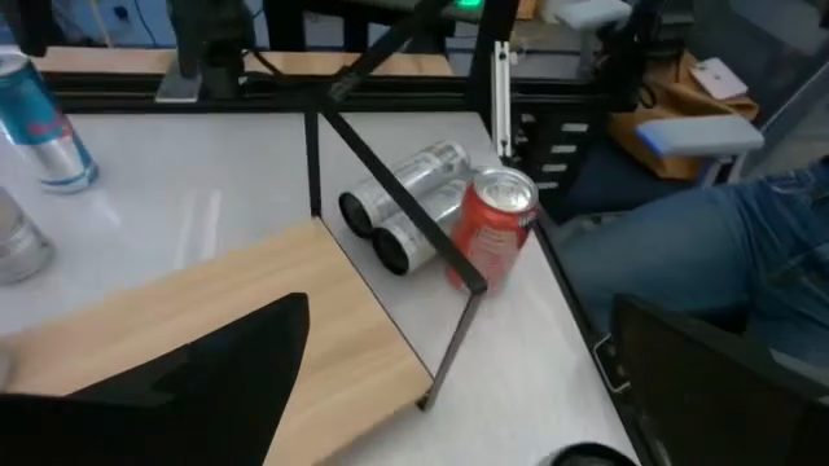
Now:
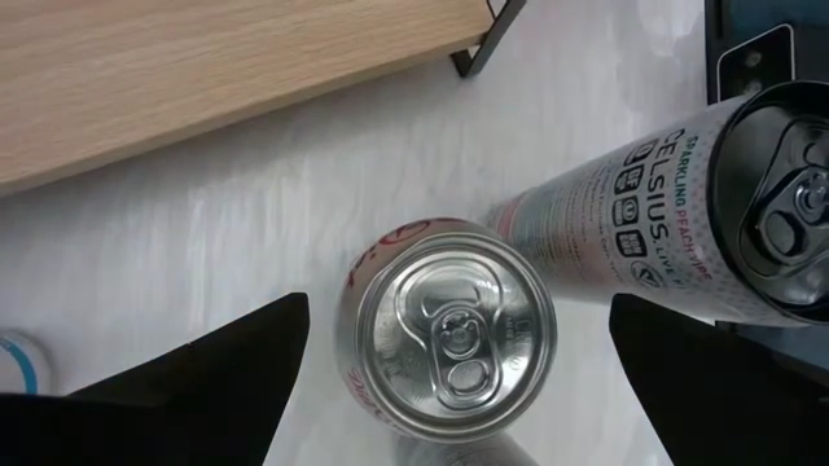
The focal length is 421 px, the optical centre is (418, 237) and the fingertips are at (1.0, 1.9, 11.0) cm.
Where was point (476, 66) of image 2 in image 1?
[430, 402]
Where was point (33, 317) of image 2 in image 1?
out of view
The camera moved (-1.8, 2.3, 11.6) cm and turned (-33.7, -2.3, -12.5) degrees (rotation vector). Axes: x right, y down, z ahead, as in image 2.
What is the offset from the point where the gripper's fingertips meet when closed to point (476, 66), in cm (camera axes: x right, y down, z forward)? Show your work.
In image 1: (430, 402)
Lens distortion: small
Corrected for the turn = (430, 402) rotated by (33.7, 2.3, 12.5) degrees = (439, 148)
Shift in y = 148 - 66 = 82 px
Pixels from centre = 148 - 237 = -89 px
Depth = (focal length · move down - pixels from centre · move ahead) / shift = (421 · 2.3 - (-89) · 11.6) / 82 = (968.3 - (-1032.4)) / 82 = 2000.7 / 82 = 24.4 cm
Right of the camera = (x - centre x) · depth / focal length = (476 - 418) · 24.4 / 421 = 3.4 cm
Down from the camera = (y - centre y) · depth / focal length = (66 - 237) · 24.4 / 421 = -9.9 cm
Offset = (right, down, depth) - fingertips = (3.4, -9.9, 24.4) - (1.0, 1.9, 11.0) = (2.4, -11.8, 13.4) cm
If I closed now, would that point be between the fingertips? no
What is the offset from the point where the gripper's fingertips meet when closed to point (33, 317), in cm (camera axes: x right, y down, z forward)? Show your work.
In image 1: out of view, so can't triangulate
Depth by eye ≈ 19.7 cm
Right of the camera ≈ -18.3 cm
Down from the camera ≈ 3.8 cm
Offset = (right, down, depth) - fingertips = (-18.3, 3.8, 19.7) - (1.0, 1.9, 11.0) = (-19.3, 1.9, 8.7) cm
If I closed now, would that point be between the fingertips? no
